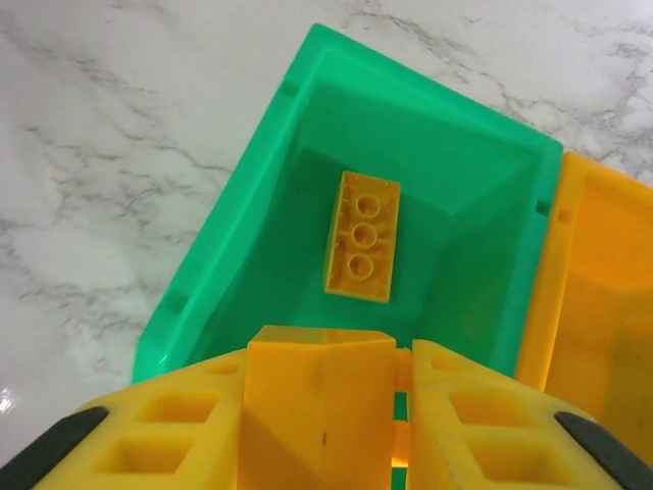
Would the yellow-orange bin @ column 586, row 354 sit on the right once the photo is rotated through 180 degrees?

no

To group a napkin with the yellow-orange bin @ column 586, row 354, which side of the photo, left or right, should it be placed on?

right

